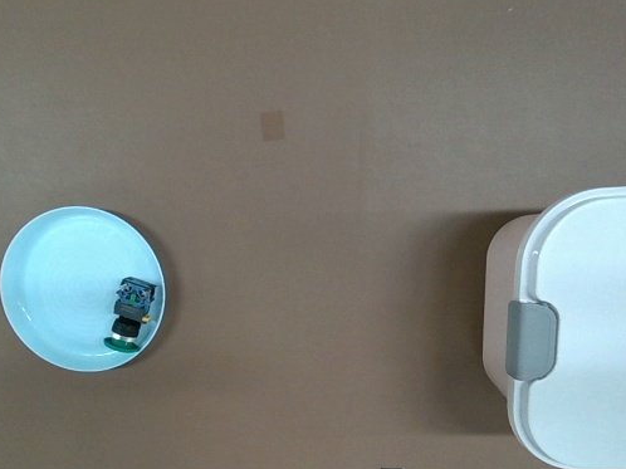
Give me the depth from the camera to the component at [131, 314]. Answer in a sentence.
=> The distance from the camera to the component at [131, 314] is 52.6 centimeters.
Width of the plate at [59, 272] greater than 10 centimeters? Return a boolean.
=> true
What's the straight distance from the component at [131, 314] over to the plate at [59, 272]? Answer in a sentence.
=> The real-world distance between the component at [131, 314] and the plate at [59, 272] is approximately 10.3 centimeters.
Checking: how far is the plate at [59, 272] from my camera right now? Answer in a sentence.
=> Along the camera's viewing axis, the plate at [59, 272] is 54.9 centimeters out.
